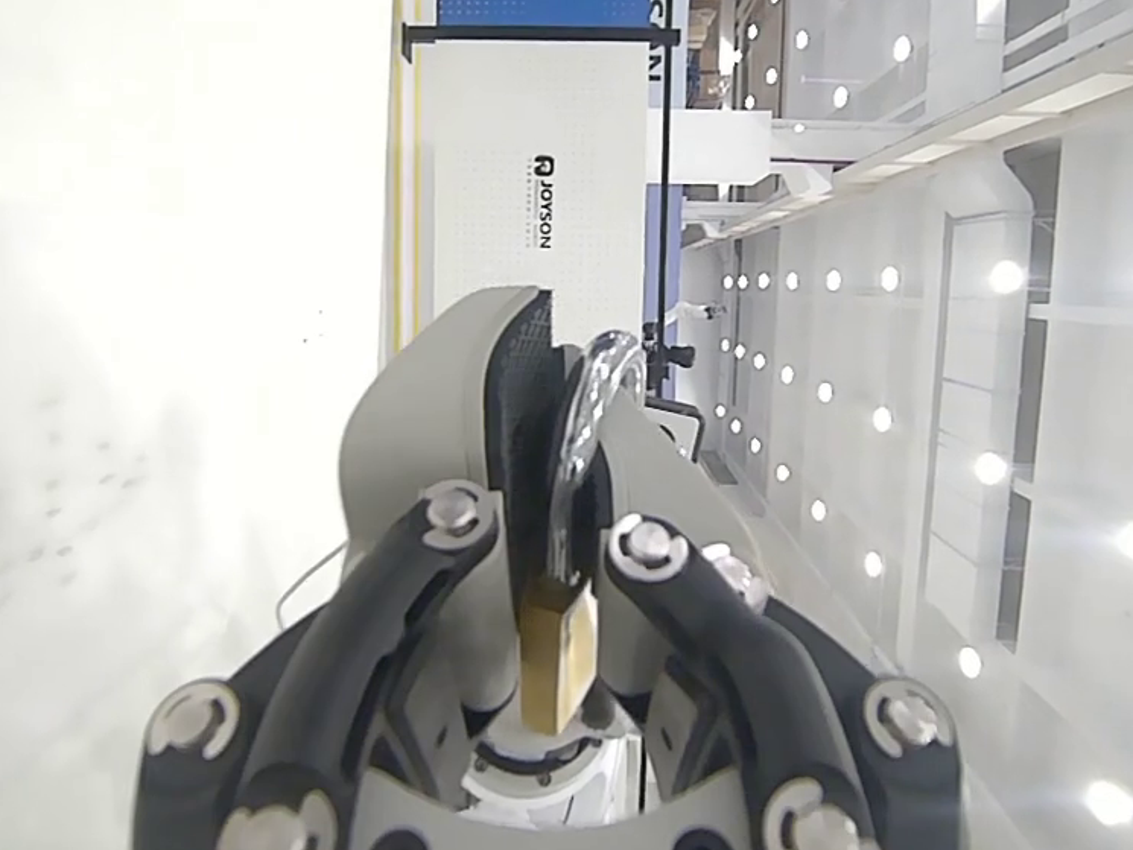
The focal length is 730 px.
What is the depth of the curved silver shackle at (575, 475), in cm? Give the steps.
True size ≈ 5.0 cm
Opposite edges: (544, 564), (626, 332)
Size in pixels = √((626 - 544)² + (564 - 332)²) = 246 px
Distance = focal length · true size / size in pixels = 730 · 5.0 / 246 = 14.8 cm
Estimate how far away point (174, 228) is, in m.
0.35
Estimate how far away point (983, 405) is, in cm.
535.1
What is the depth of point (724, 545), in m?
0.12
